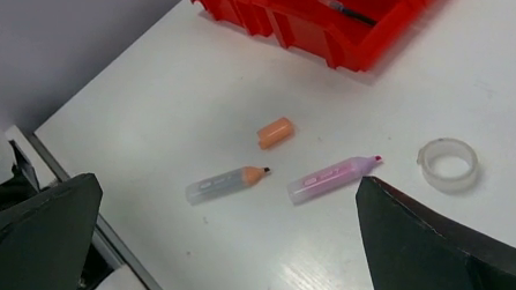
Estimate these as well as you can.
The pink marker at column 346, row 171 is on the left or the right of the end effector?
Hmm, right.

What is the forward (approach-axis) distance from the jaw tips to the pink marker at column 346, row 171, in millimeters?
Approximately 187 millimeters.

